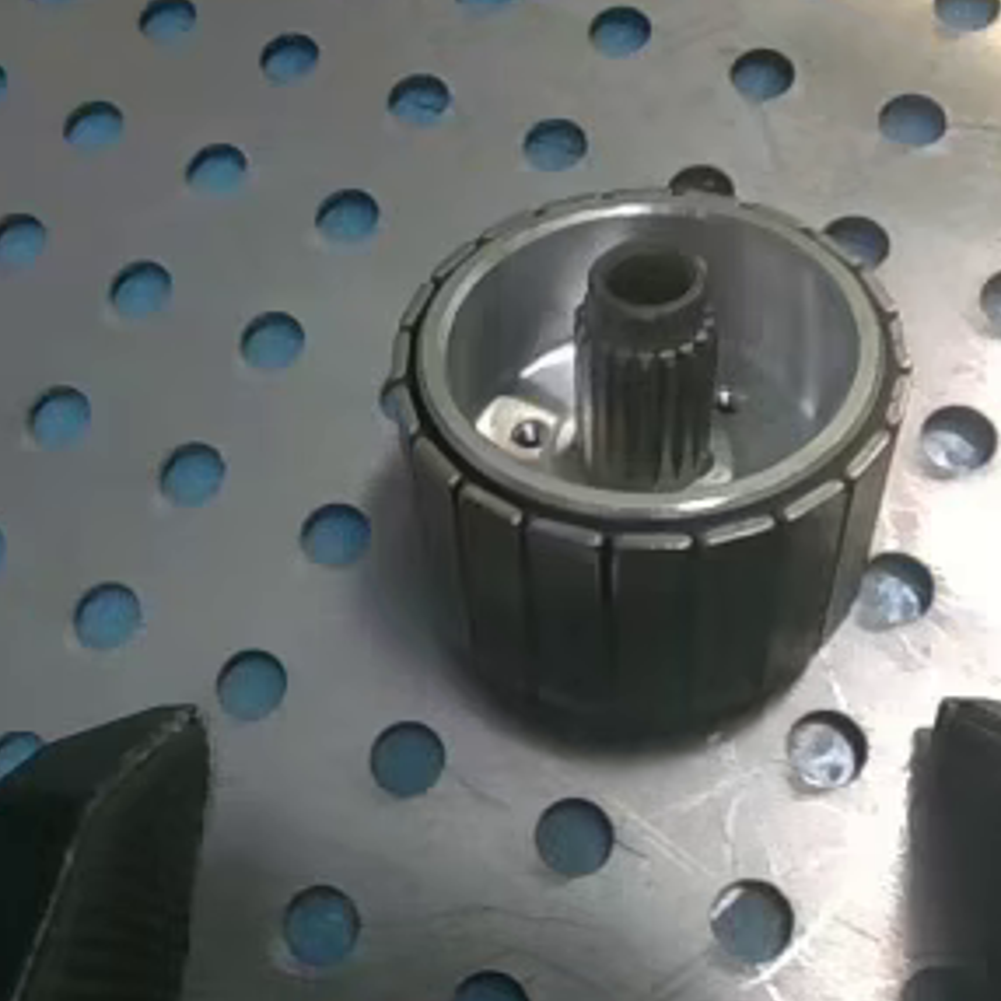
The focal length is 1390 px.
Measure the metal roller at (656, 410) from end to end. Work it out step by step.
Real size ~ 4.0 cm
Opposite edges: (609, 196), (724, 712)
Apparent size = sqrt((724 - 609)**2 + (712 - 196)**2) = 529 px
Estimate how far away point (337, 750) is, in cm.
11.2
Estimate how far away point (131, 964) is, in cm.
8.6
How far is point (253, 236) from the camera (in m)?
0.13
